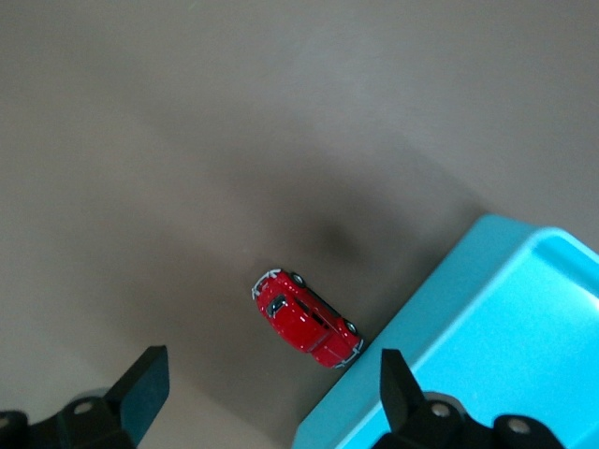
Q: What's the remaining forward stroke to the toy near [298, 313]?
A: 14.9 cm
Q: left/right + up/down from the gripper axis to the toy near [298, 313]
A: right by 0.9 cm, down by 3.4 cm
